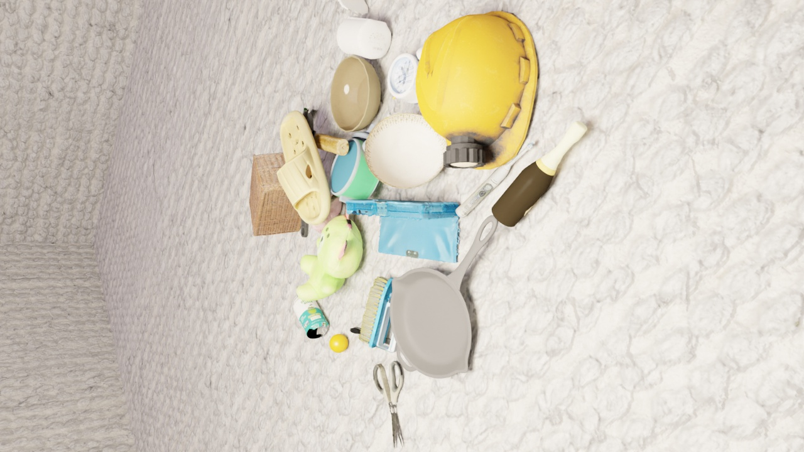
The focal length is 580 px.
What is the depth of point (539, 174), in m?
0.805
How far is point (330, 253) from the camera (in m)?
1.159
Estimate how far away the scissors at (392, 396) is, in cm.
112.0
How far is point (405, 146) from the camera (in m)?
0.997
